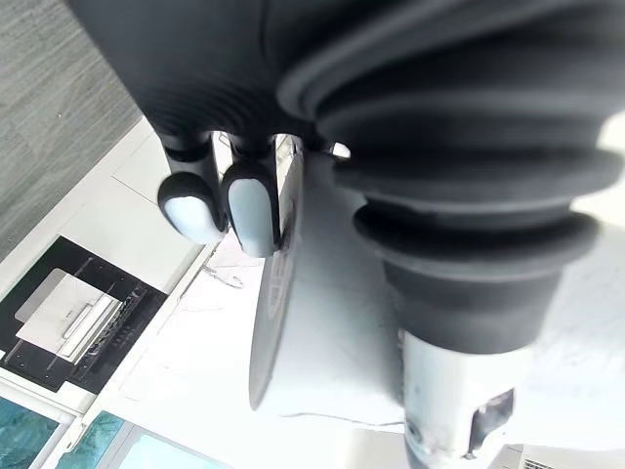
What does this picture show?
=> It shows a black robotic gripper up close in a bright, mostly white indoor space, seen at a tilted angle.
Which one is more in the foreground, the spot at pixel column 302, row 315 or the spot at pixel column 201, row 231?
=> The spot at pixel column 302, row 315.
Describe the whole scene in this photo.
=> A tilted close-up view shows a black ribbed gripper part and two dark fingers with pale pads in front of a smooth grey-white object. Behind them is a bright white surface with faint veins, along with white panels and a black area holding a pale item. A grey wood-like surface fills the upper left corner, and blue-green window-like panes show at the lower left.
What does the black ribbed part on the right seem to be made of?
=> It seems to be made of rubber or flexible plastic.
